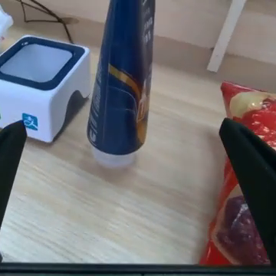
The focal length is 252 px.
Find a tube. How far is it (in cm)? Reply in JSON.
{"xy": [123, 84], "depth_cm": 18.6}
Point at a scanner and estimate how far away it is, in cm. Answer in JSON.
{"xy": [32, 87], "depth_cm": 25.4}
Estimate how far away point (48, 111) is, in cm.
25.1
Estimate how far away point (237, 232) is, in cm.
17.0
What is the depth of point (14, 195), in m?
0.236
